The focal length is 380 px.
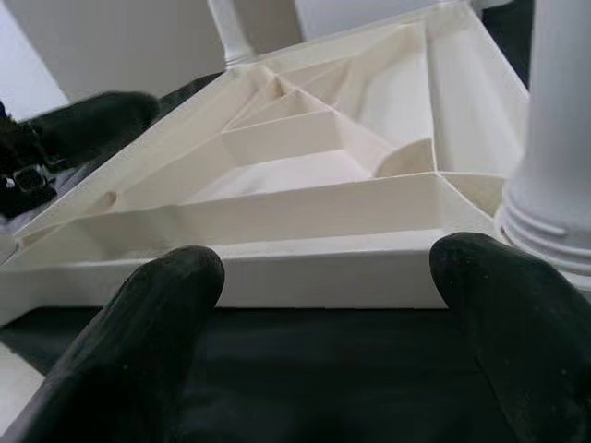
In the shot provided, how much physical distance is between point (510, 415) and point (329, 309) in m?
0.093

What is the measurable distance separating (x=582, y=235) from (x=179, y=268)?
3.94 inches

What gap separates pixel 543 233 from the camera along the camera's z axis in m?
0.102

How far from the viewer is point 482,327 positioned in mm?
78

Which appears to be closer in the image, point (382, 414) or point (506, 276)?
point (506, 276)

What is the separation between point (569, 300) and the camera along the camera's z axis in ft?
0.204

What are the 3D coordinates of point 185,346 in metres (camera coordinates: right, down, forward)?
(-0.023, 0.027, 0.076)

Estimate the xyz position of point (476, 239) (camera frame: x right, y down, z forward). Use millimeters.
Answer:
(42, 5, 87)

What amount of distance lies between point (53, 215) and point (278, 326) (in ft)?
0.556

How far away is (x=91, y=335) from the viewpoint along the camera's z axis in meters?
0.060

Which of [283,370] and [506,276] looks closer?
[506,276]

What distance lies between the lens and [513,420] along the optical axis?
2.67 inches

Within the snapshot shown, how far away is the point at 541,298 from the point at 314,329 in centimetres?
10.2

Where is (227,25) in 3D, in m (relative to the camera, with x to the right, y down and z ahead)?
(-0.095, -0.264, 0.512)

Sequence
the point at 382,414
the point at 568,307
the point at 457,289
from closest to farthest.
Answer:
the point at 568,307 → the point at 457,289 → the point at 382,414

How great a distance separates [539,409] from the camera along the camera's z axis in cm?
6.2

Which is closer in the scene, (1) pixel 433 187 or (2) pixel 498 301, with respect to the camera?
(2) pixel 498 301

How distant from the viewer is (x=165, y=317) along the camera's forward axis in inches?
2.69

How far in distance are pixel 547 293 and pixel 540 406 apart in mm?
19

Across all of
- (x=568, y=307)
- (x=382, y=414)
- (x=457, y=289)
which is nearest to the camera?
(x=568, y=307)

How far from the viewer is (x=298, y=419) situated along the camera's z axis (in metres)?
0.136

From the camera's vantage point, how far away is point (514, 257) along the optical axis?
7.4cm

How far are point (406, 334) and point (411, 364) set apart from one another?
1.1 cm
